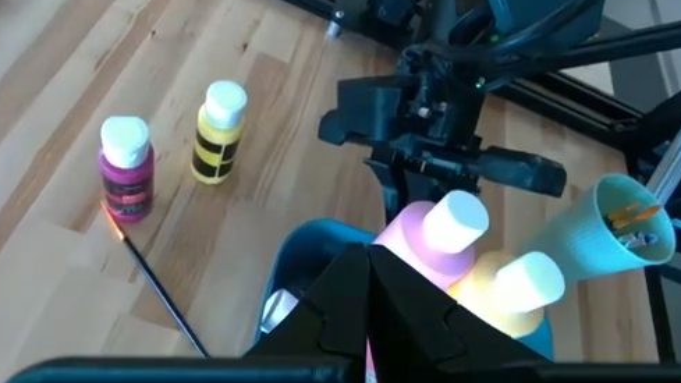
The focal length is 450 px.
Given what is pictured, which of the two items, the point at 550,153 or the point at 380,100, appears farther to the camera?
the point at 550,153

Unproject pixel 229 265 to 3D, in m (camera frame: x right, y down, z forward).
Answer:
(-0.088, 0.058, 0.350)

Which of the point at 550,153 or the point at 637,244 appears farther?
the point at 550,153

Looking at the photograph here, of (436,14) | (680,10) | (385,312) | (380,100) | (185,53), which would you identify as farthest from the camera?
(680,10)

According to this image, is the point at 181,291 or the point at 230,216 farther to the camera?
the point at 230,216

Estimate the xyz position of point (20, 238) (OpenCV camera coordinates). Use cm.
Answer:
(-22.5, 3.3, 30.5)

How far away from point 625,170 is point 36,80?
66.2cm

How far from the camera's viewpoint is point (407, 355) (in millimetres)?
70

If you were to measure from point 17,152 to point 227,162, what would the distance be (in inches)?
6.24

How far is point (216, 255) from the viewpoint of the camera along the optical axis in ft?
1.150

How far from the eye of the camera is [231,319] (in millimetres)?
331

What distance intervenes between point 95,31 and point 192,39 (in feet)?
0.287

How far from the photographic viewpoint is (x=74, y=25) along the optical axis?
402mm

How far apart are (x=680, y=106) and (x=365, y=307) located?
616 mm

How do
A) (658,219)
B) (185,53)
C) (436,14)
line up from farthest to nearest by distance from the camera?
(185,53) → (658,219) → (436,14)

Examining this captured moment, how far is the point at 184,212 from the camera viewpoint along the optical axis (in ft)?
1.171

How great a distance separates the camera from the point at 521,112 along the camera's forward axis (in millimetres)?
570

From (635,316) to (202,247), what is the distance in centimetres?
44.1

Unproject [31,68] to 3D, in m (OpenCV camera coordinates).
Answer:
(-0.260, -0.103, 0.367)

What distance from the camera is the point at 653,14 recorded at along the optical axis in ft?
9.884

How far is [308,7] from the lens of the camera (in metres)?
0.518

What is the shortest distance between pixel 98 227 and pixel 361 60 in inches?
12.86

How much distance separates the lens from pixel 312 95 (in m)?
0.464
